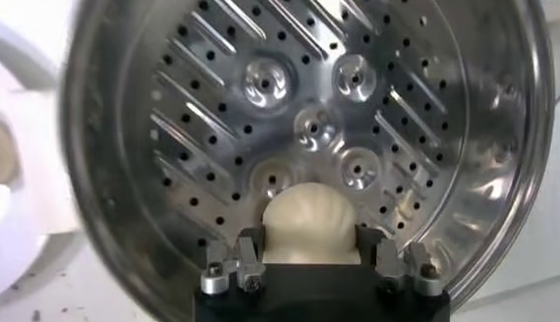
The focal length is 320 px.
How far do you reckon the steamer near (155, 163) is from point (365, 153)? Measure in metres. 0.158 m
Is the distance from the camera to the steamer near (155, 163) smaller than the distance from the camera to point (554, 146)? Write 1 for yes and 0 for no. 1
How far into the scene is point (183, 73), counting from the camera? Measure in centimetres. 22.4 cm
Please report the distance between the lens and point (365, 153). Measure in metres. 0.257 m
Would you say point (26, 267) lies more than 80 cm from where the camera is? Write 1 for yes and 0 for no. 0
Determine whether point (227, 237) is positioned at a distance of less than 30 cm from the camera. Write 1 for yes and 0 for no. 1
